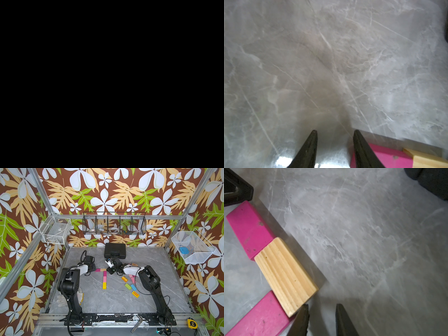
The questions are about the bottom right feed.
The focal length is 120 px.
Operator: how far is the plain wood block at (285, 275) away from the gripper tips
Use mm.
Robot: The plain wood block at (285, 275) is 40 millimetres away.
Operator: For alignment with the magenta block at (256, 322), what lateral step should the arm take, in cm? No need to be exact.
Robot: Close to 5 centimetres left.
